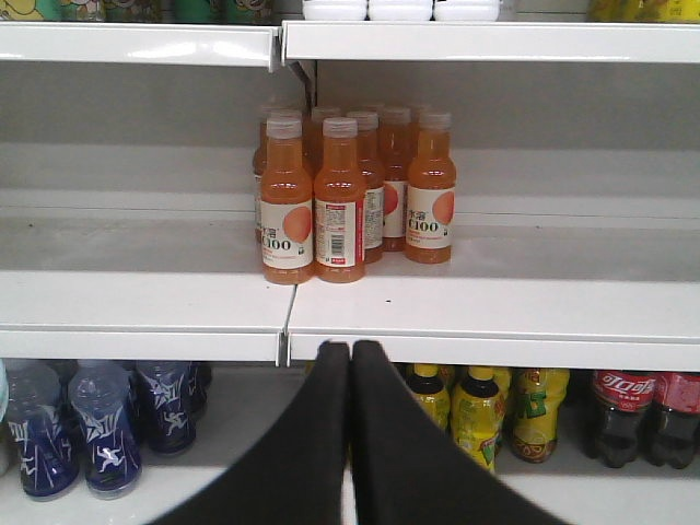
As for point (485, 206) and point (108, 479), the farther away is point (485, 206).
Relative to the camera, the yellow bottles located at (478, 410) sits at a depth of 671 mm.
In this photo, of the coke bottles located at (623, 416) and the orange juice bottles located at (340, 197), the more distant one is the coke bottles.
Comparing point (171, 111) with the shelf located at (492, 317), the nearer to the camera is the shelf located at (492, 317).
